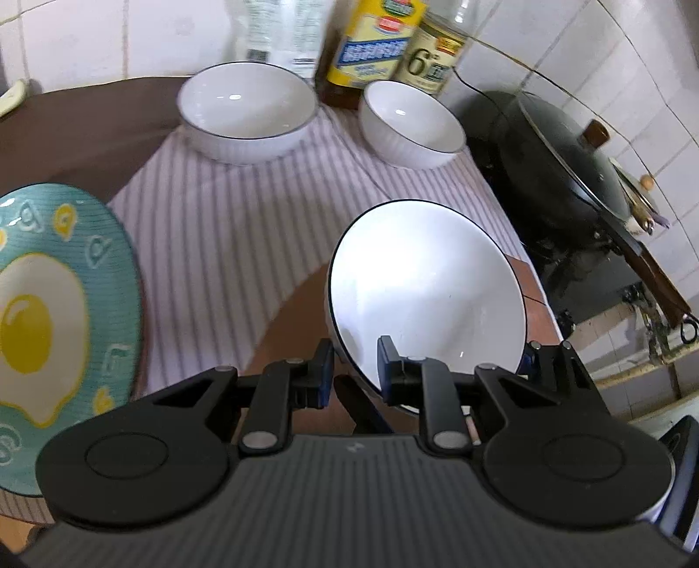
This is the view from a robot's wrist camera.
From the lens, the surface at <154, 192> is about 21.5 centimetres away.
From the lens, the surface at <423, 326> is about 18.8 centimetres away.
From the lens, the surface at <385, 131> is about 28.0 centimetres away.
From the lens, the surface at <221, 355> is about 17.9 centimetres away.
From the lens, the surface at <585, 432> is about 5.0 centimetres away.
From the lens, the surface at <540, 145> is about 33.6 centimetres away.
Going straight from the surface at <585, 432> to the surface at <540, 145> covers 38.8 centimetres.
